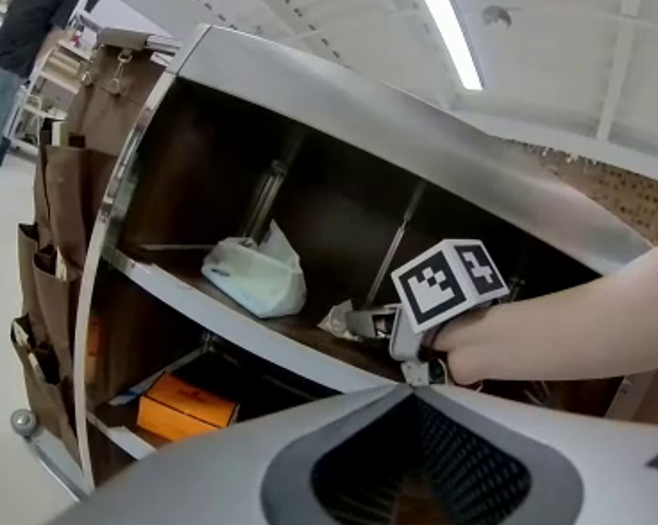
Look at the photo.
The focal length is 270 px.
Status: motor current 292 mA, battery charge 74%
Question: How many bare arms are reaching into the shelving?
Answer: One bare arm is reaching into the shelving.

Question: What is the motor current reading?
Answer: The motor current is 292 mA.

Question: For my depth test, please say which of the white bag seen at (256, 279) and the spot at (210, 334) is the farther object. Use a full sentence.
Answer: Seen from the camera, of the white bag seen at (256, 279) and the spot at (210, 334) the further one is the spot at (210, 334).

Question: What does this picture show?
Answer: A person's arm reaches into a dark metal-framed shelf unit holding a plastic bag and a box, with a marker cube near the hand and part of a grey device in the foreground.

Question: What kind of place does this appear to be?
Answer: It appears to be an indoor room with a white ceiling and a bright strip light.

